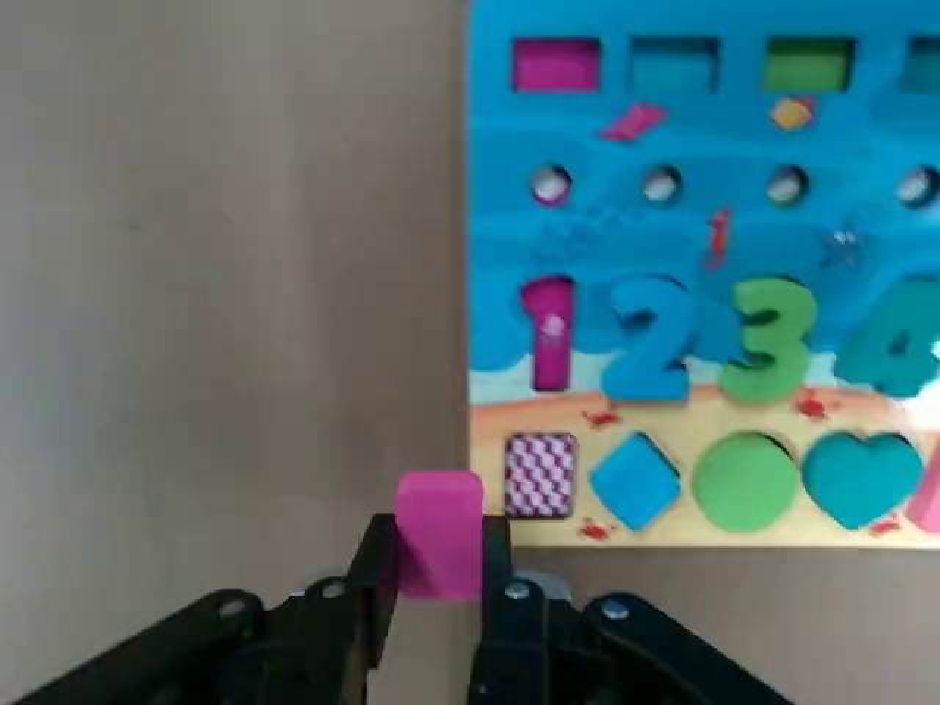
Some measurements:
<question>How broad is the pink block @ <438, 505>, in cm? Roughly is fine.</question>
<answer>It's about 2 centimeters across.</answer>
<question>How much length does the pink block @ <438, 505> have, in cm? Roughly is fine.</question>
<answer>Somewhere around 3 centimeters.</answer>
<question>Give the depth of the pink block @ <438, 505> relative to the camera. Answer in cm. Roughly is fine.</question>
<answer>Its depth is about 14 centimeters.</answer>
